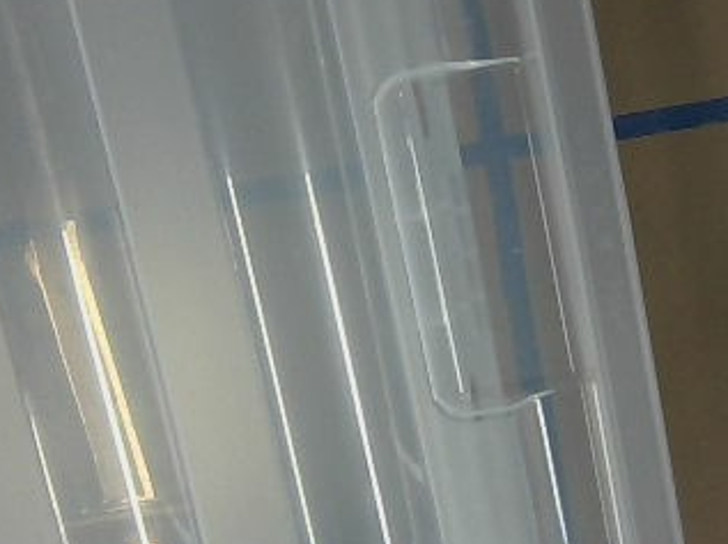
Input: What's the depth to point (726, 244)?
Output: 0.425 metres.
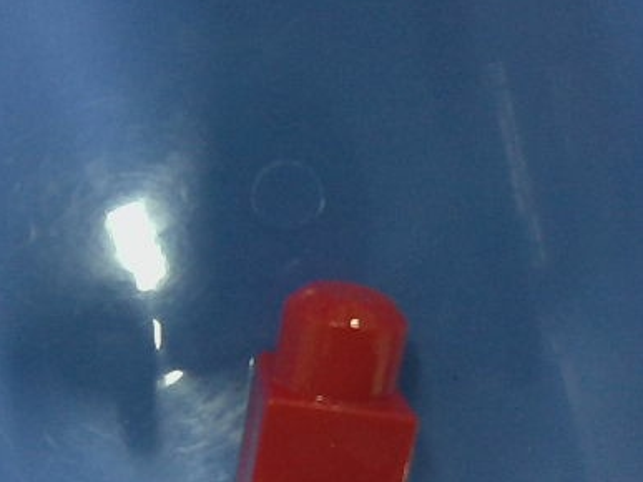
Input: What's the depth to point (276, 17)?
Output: 0.169 metres.
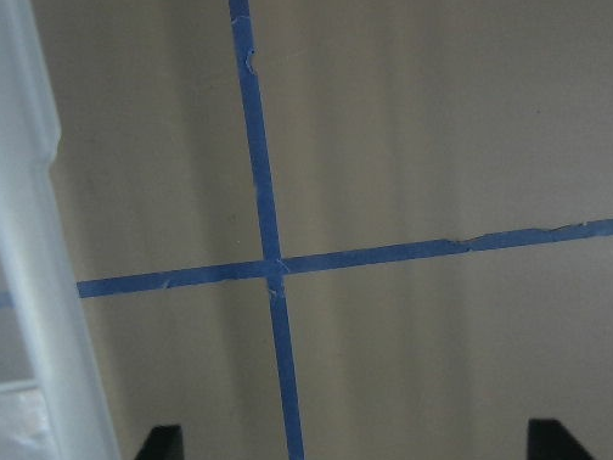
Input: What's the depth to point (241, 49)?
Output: 0.295 metres.
